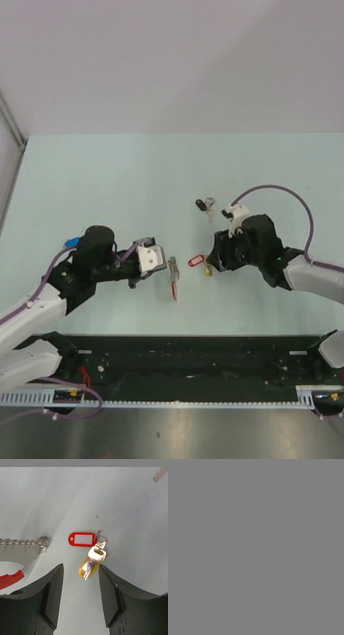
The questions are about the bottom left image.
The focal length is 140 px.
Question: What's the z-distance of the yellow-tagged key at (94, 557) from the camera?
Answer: 20.2 centimetres

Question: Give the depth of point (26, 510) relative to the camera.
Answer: 25.7 centimetres

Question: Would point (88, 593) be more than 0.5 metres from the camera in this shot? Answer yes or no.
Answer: No

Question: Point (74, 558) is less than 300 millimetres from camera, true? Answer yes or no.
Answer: Yes

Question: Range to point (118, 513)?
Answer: 19.9 centimetres

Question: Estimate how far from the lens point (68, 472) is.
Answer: 23.0 centimetres

